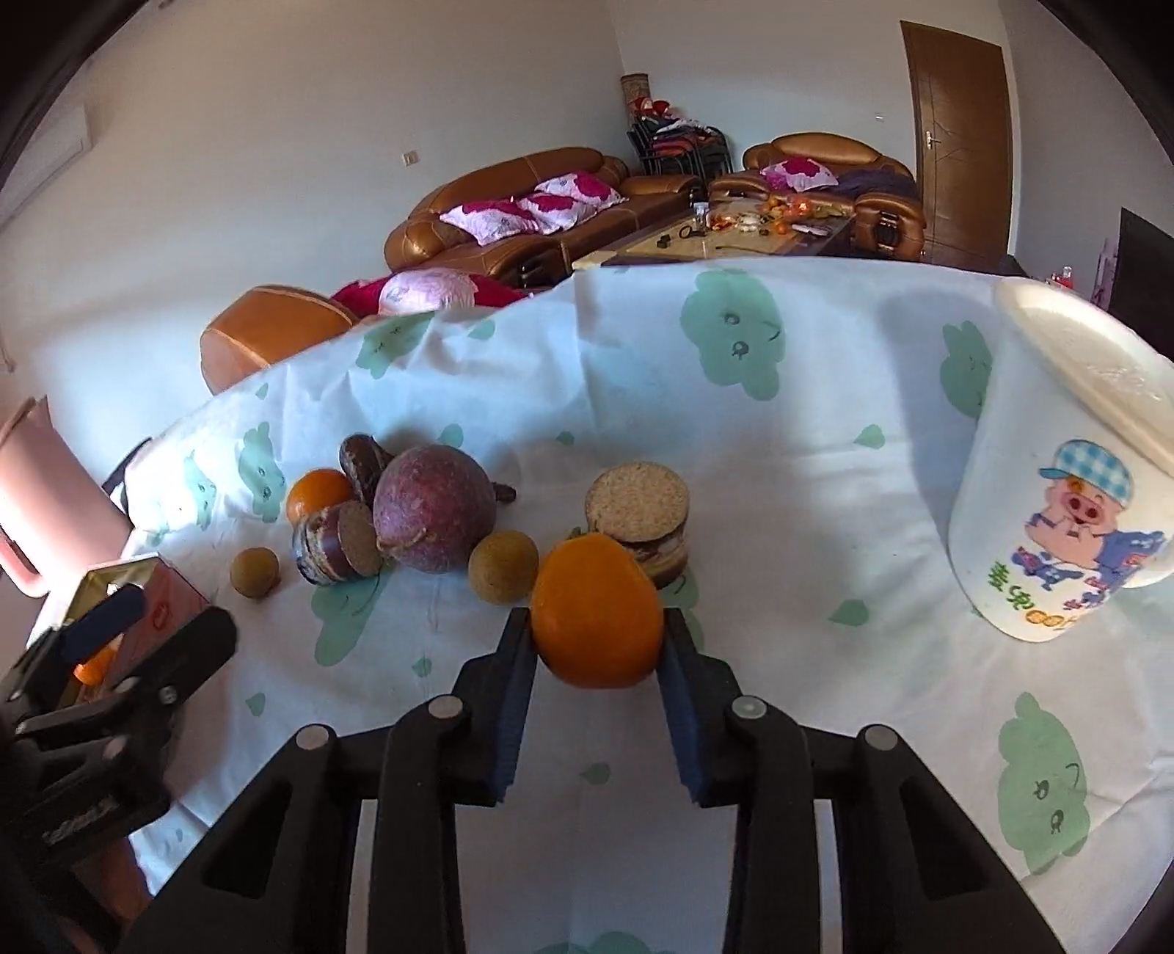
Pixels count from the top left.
The width across the orange seen at 596,617 works out to 0.032 m.
From the look of it, the small brown fruit seen at 503,564 is 0.148 m from the camera.
The purple fruit seen at 434,508 and the orange seen at 596,617 are 0.073 m apart.
Relative to the camera, the orange seen at 596,617 sits at a depth of 0.103 m.
